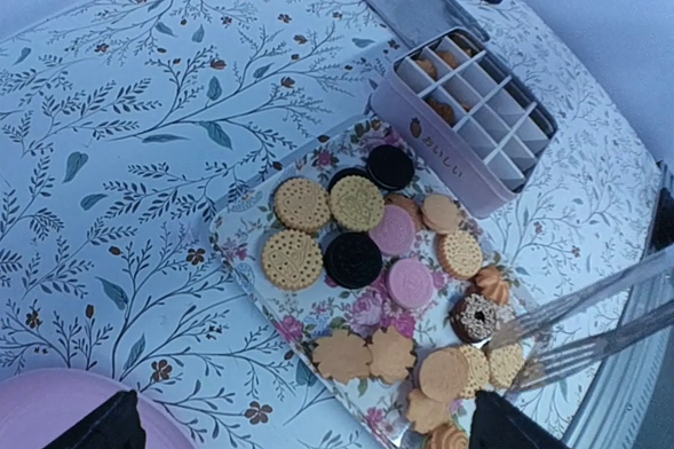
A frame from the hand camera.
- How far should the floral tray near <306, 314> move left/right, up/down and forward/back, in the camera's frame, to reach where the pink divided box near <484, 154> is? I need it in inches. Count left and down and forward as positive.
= -7.0, -5.4, 2.5
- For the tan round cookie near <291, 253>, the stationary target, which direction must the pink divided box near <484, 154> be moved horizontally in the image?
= left
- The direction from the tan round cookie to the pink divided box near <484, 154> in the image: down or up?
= up
